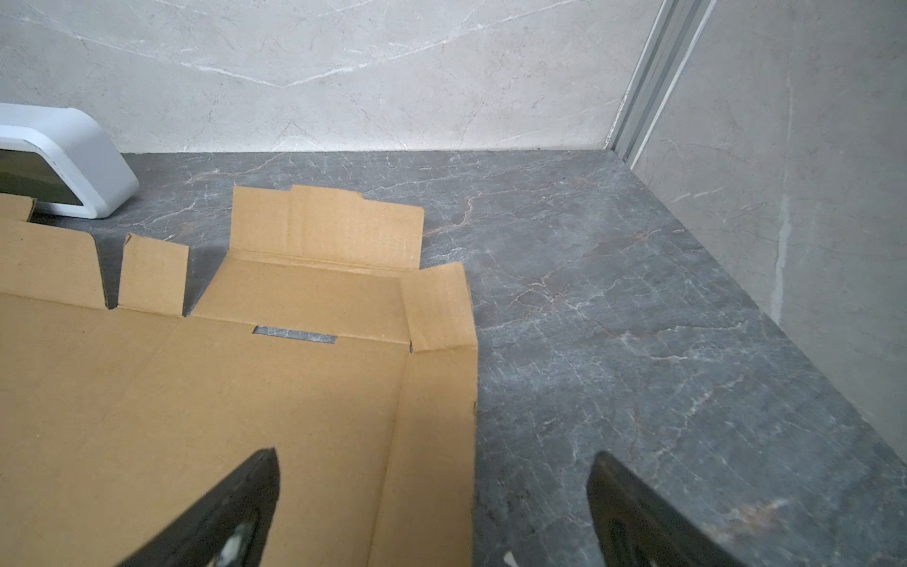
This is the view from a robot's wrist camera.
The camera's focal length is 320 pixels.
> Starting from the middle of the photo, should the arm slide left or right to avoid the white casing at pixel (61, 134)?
right
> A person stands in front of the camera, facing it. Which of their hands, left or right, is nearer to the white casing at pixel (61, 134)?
right
